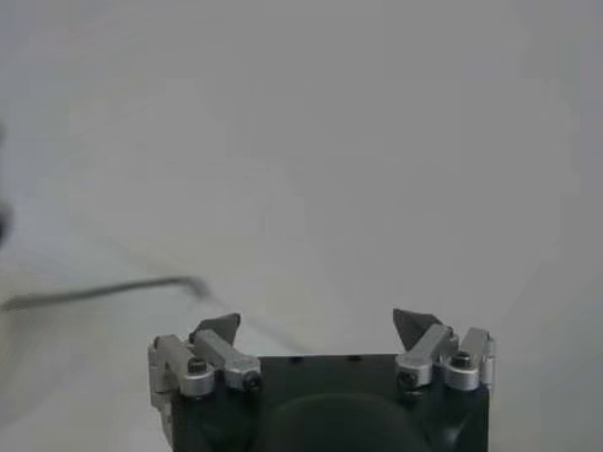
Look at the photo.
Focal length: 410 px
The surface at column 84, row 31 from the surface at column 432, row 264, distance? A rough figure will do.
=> About 20 inches.
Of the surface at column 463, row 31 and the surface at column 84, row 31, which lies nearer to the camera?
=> The surface at column 463, row 31.
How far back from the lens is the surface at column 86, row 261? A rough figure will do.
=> About 22 inches.
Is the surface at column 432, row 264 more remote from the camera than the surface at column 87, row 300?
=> Nope.
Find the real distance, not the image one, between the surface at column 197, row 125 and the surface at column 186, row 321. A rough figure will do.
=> About 9 inches.
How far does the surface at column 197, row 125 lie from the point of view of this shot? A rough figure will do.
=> About 19 inches.
